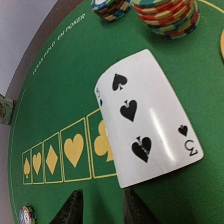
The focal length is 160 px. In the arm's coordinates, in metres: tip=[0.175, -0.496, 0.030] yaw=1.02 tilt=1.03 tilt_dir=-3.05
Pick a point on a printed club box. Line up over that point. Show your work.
Printed club box: at (101, 145)
Going straight down, the gripper lands at: (115, 194)
Offset right in the picture ≈ -0.013 m
Offset up in the picture ≈ 0.038 m
Picture right, in the arm's axes = (cos(yaw), sin(yaw)) = (cos(1.02), sin(1.02)) = (0.523, 0.852)
Picture up, in the arm's axes = (-sin(yaw), cos(yaw)) = (-0.852, 0.523)
Move = offset right × picture right + offset up × picture up = -0.013 × (0.523, 0.852) + 0.038 × (-0.852, 0.523) = (-0.039, 0.009) m
Target = tip + move = (0.175, -0.496) + (-0.039, 0.009) = (0.136, -0.487) m
Length of the move = √((-0.039)² + 0.009²) = 0.040 m
Lined up already (within 0.02 m)? 0.040 ≥ 0.02, so no
